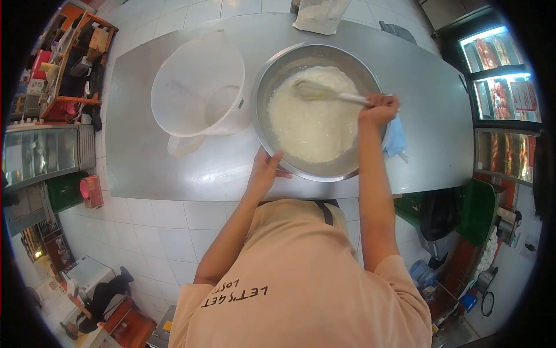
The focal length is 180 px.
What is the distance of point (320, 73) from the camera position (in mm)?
483

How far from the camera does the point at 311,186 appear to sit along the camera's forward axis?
73.3 centimetres

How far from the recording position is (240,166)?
553 millimetres

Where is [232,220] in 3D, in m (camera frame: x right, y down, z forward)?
(-0.092, 0.097, 0.373)

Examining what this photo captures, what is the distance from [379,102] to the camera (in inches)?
13.54

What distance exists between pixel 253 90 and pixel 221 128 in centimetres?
18.6

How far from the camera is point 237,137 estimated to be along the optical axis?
53.9 centimetres

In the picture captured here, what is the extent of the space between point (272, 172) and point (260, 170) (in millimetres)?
27

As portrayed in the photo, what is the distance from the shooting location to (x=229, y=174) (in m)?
0.557

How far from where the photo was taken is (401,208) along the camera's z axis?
3.288ft

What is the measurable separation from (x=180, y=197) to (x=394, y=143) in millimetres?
777

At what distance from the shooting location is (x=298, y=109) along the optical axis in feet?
1.688

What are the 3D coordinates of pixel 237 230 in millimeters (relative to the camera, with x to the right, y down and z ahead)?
(-79, 117, 359)

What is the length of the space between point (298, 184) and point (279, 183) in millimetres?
84

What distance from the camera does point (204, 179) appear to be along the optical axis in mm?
558

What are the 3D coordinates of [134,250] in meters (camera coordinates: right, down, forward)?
(-1.618, 0.862, 1.435)

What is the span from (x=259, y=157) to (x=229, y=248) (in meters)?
0.211

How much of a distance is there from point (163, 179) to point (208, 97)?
340mm
